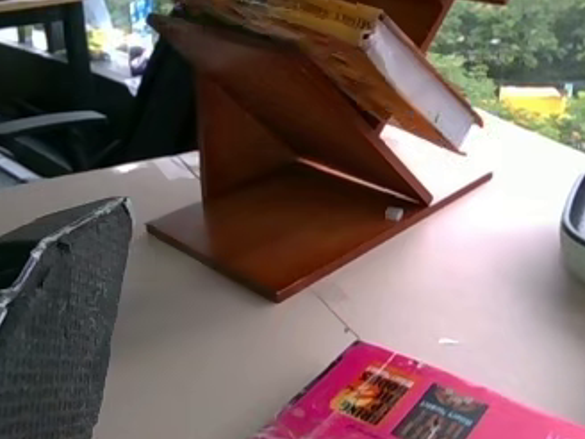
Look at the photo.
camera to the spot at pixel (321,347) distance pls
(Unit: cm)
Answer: 42.3 cm
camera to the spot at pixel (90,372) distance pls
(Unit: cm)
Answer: 8.8 cm
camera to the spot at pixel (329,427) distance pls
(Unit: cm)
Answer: 32.8 cm
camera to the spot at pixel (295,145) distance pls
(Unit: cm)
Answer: 61.8 cm
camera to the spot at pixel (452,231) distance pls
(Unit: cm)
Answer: 54.4 cm
